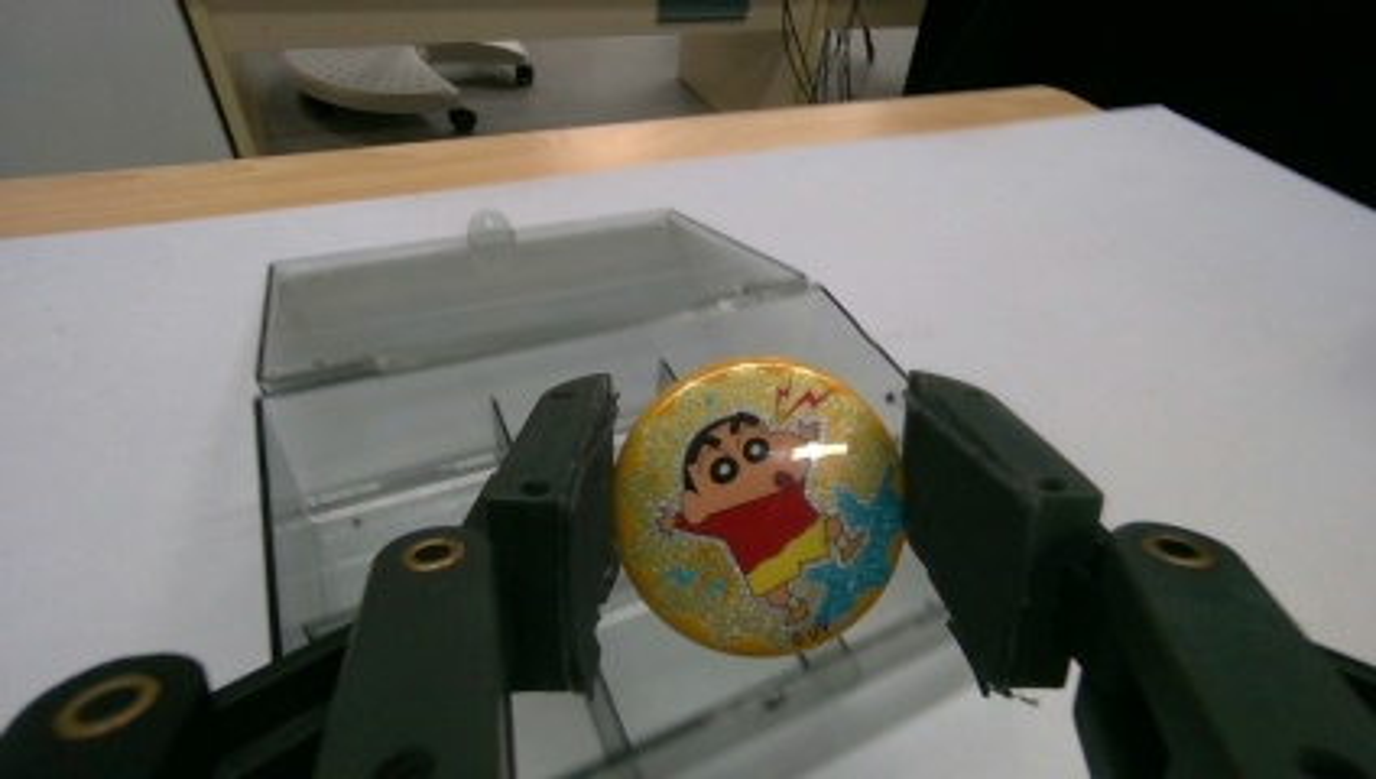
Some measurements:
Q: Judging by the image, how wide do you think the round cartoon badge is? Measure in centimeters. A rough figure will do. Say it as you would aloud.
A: four centimetres
